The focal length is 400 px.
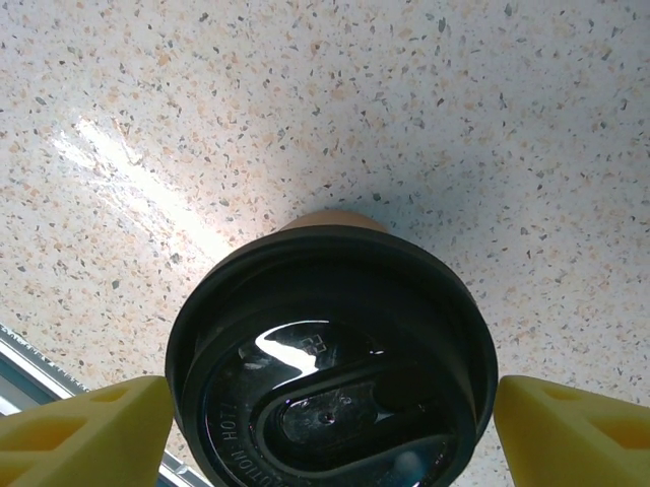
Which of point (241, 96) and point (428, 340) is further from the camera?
point (241, 96)

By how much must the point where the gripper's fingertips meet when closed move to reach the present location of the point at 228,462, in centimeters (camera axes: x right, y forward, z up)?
(-2.6, 0.6, -1.9)

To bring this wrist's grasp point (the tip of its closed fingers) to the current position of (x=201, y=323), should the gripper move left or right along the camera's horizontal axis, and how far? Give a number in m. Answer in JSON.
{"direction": "left", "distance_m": 0.033}

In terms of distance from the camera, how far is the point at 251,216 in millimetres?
186

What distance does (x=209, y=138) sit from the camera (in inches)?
6.94

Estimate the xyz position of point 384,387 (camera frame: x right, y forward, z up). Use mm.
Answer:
(13, 90, -32)

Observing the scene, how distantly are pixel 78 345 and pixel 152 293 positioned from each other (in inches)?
2.16

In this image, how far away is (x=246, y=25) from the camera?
162 mm

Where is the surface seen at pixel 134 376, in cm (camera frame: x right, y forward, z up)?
(-10.5, 21.6, -7.1)

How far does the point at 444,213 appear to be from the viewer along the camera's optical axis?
0.18 meters

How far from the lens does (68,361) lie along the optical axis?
8.44 inches

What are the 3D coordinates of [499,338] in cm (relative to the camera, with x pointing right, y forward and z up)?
(8.8, 20.2, -4.6)

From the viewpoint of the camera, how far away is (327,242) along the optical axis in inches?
3.64

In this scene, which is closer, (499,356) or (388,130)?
(388,130)

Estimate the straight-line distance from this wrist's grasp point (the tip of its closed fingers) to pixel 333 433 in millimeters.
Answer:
10

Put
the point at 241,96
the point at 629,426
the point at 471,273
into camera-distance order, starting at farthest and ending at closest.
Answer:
the point at 471,273
the point at 241,96
the point at 629,426

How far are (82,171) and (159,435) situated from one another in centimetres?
14.3

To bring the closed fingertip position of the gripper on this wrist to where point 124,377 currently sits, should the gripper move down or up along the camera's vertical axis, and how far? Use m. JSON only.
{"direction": "down", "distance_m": 0.037}

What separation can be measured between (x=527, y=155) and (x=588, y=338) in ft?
0.33

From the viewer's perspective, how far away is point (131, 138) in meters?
0.18

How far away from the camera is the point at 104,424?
68mm

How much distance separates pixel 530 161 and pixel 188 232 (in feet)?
0.53

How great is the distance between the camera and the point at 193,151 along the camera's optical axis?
178 mm

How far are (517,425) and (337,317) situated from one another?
4.4cm

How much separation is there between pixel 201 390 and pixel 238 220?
0.11 meters

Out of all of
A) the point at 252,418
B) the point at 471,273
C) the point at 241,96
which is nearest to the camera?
the point at 252,418

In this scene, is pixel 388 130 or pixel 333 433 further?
pixel 388 130
